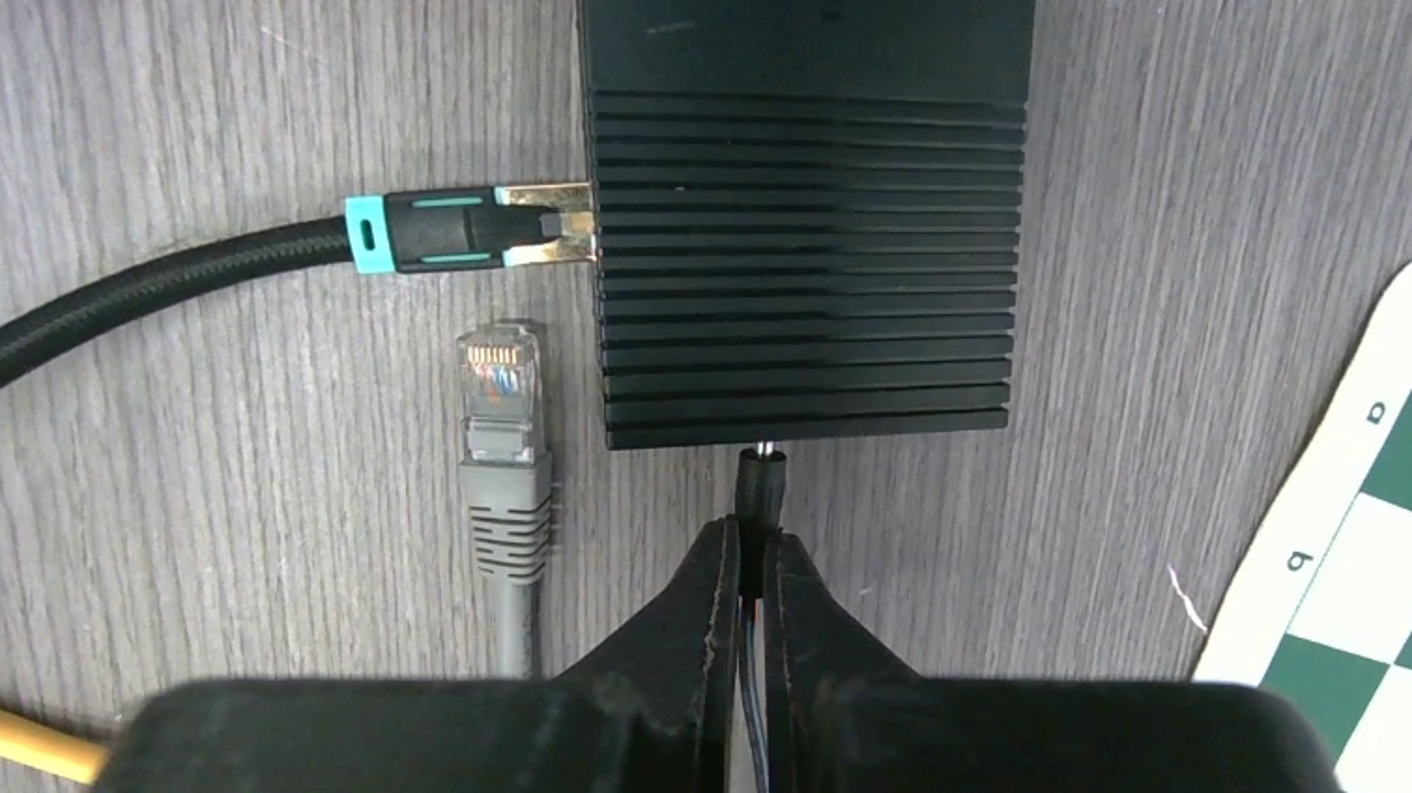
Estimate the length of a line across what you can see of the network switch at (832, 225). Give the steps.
True size ~ 6.3 cm
Edges: (597, 225), (1020, 225)
Size in the image = 1020 - 597 = 423 px
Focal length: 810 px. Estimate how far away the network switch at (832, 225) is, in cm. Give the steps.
Depth = focal length * true size / size in the image = 810 * 6.3 / 423 = 12.1 cm
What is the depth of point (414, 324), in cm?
13.5
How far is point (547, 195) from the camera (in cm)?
12.3
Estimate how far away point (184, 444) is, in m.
0.133
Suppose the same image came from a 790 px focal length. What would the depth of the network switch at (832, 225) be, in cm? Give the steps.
Depth = focal length * true size / size in the image = 790 * 6.3 / 423 = 11.8 cm
